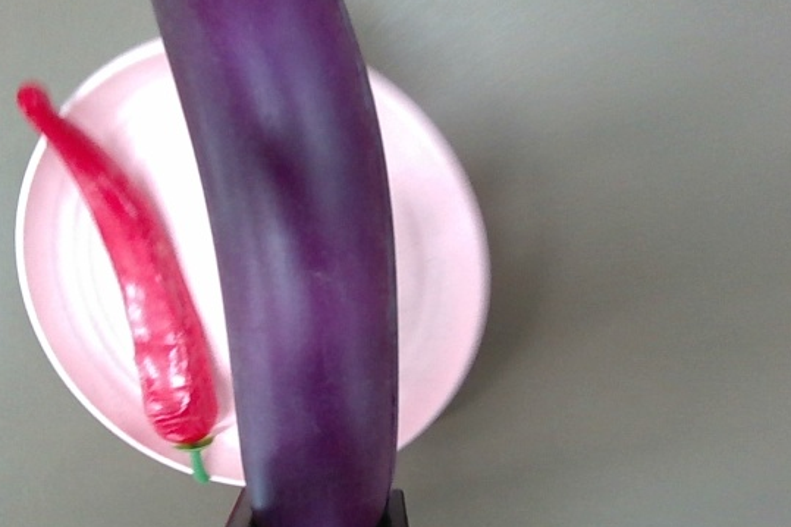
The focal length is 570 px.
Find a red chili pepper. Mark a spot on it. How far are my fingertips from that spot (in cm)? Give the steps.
Where the fingertips would meet: at (321, 521), depth ≈ 16.4 cm
Red chili pepper: at (170, 347), depth ≈ 24.5 cm
Forward = object depth - fingertip depth = 24.5 - 16.4 = 8.1 cm
Right of the fingertips ≈ -7.0 cm
Down from the fingertips ≈ -4.4 cm
Straight-line distance = √(forward² + right² + down²) = √(8.1² + (-7.0)² + (-4.4)²) = 11.6 cm
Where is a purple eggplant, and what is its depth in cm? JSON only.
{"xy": [259, 38], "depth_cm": 9.6}
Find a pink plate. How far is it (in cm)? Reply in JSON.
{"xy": [128, 104], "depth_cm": 22.8}
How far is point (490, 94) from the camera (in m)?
0.23
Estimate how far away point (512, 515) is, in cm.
29.7
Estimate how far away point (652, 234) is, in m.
0.24
